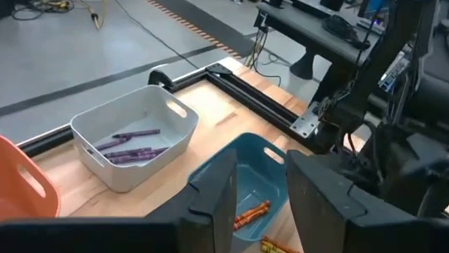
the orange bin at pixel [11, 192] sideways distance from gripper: 32.9 cm left
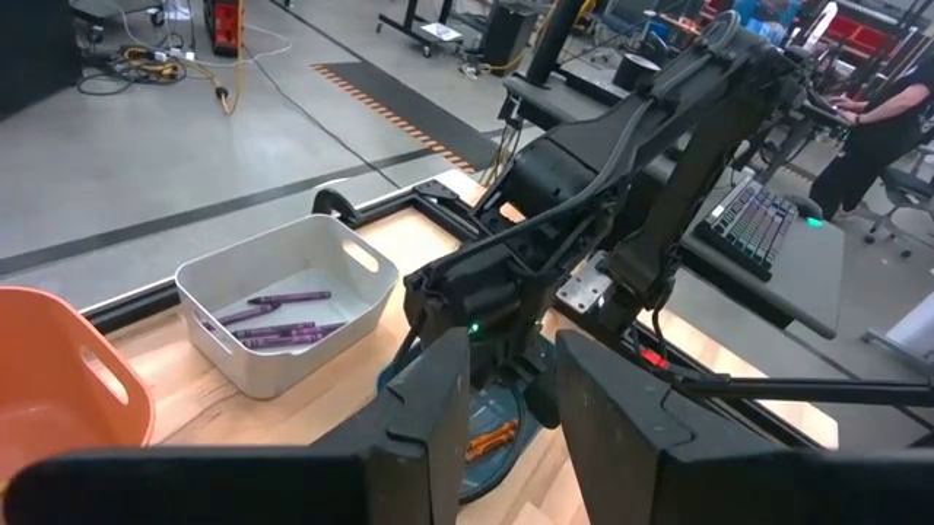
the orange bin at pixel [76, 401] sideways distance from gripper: 32.8 cm left
